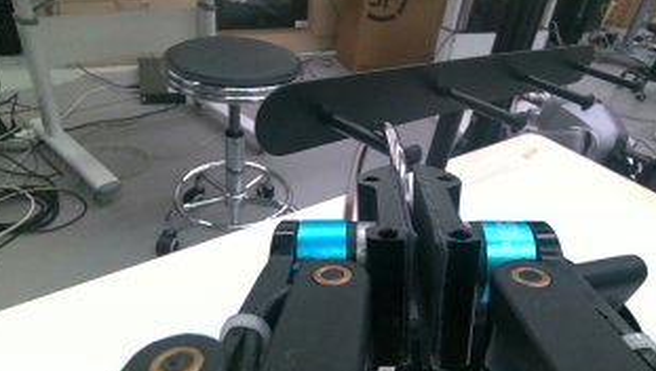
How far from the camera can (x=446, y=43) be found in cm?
210.5

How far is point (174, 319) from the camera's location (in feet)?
1.01

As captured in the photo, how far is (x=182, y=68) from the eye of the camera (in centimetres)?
99.3

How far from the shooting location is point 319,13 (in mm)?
2651

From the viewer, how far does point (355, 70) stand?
254.7 cm

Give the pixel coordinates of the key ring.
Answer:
(401, 161)

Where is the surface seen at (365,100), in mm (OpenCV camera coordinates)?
(15, -32, 171)

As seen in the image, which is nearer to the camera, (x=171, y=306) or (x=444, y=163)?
(x=444, y=163)

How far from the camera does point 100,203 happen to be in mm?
1401

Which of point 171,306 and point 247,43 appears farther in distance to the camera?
point 247,43

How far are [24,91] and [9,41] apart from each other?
19.00 inches

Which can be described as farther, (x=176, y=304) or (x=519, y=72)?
(x=176, y=304)

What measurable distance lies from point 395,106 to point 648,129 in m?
2.92

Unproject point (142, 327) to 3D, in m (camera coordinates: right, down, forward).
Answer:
(-0.119, 0.092, 0.300)

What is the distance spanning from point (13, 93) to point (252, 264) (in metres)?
1.83

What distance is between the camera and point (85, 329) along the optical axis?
29.8cm

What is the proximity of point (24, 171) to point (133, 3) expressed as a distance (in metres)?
0.66

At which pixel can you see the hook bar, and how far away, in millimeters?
[425, 98], 193 millimeters

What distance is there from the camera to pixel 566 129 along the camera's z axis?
5.844ft
